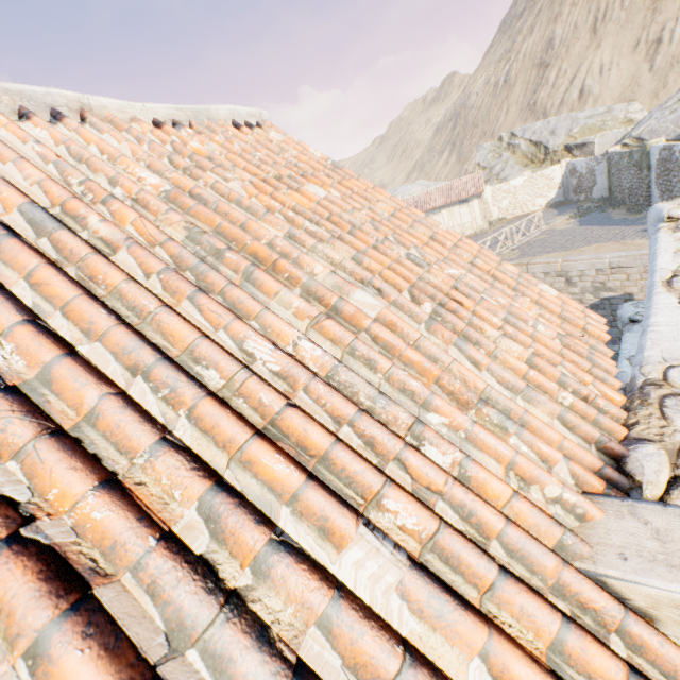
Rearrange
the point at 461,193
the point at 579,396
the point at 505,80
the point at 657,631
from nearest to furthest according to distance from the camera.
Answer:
1. the point at 657,631
2. the point at 579,396
3. the point at 461,193
4. the point at 505,80

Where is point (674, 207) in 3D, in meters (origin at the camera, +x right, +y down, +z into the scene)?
(4.89, -1.93, 4.97)

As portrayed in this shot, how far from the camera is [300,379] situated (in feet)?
4.56

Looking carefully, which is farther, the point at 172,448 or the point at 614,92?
the point at 614,92

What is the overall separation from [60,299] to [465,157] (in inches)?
2864

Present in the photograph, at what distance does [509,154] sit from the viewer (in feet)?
109

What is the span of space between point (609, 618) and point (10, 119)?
374cm

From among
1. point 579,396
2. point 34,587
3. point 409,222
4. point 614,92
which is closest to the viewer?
point 34,587

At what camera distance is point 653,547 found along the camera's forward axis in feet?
4.14

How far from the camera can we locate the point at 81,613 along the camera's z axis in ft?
2.36

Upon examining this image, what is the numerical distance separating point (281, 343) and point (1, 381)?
36.8 inches

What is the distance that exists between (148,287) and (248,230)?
2.80 feet

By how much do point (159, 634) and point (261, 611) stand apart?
0.23 meters

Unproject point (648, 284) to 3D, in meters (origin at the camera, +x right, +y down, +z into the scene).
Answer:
(3.42, -0.62, 3.77)

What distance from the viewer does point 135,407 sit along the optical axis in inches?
43.3

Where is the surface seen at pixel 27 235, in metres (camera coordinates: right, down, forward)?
(-1.37, -0.46, 1.49)

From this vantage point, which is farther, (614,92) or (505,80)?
(505,80)

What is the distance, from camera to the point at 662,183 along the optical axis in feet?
52.4

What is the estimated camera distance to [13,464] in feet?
2.97

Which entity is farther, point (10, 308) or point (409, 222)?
point (409, 222)

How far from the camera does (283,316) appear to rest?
5.65ft

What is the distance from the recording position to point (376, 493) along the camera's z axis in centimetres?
116

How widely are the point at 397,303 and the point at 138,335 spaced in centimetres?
143
